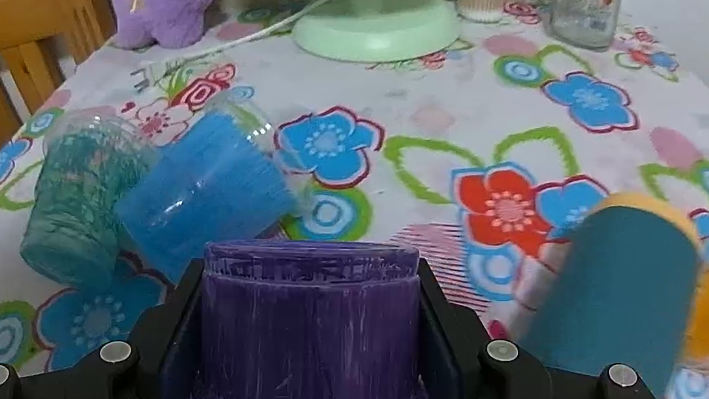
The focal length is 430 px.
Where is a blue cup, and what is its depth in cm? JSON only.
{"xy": [208, 207], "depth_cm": 18.3}
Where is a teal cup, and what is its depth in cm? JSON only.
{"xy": [79, 212], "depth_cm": 18.7}
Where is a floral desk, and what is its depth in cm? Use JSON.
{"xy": [449, 130], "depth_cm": 27.9}
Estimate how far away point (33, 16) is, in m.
0.512
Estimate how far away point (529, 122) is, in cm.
27.6
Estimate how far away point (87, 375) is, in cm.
6.6
